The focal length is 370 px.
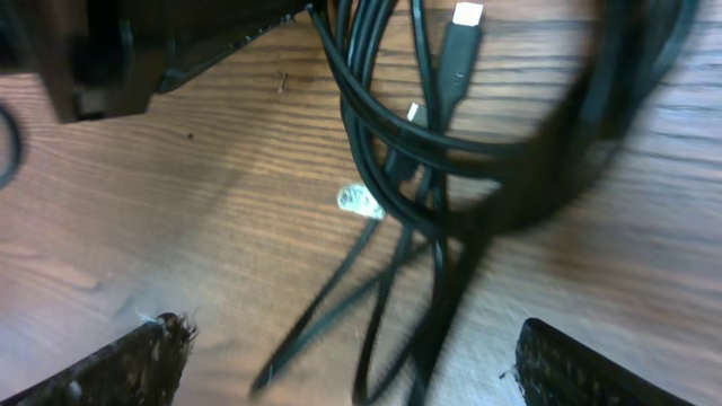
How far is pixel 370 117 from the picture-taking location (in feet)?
0.46

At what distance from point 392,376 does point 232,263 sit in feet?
0.32

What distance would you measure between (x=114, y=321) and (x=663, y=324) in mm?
300

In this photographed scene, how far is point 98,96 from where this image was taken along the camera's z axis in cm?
10.4

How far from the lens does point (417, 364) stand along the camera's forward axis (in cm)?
14.6

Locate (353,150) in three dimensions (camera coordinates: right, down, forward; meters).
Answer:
(-0.002, -0.020, 0.147)

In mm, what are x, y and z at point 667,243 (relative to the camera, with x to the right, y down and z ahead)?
(90, 12, 105)

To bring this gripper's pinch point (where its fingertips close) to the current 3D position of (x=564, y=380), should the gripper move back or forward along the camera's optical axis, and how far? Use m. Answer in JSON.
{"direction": "back", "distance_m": 0.020}

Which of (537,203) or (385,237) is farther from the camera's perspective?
(385,237)

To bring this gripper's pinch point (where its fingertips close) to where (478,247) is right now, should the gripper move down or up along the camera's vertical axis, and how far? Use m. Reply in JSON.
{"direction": "up", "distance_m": 0.018}

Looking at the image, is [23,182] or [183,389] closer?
[183,389]

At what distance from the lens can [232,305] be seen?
0.19m

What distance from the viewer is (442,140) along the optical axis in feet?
0.42

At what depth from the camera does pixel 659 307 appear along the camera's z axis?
0.351ft

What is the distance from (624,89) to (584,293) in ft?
0.21

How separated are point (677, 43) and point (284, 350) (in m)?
0.19

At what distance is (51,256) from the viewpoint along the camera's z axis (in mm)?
287

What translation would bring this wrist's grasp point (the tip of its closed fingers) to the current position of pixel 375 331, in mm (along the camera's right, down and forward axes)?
(7, 20, 59)

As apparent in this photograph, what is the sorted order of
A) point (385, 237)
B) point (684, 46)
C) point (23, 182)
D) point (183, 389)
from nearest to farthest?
point (684, 46) → point (385, 237) → point (183, 389) → point (23, 182)

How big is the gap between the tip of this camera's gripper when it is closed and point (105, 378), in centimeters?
5.4

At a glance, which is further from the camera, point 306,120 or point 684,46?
point 306,120

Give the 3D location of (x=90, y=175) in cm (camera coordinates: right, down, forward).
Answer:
(-18.4, -1.8, 24.9)

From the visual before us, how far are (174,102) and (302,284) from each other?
0.12m

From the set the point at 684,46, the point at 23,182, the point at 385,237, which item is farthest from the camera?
the point at 23,182

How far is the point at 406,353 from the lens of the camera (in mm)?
147

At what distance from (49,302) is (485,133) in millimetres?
358

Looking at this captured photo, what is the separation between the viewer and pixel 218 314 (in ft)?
0.66
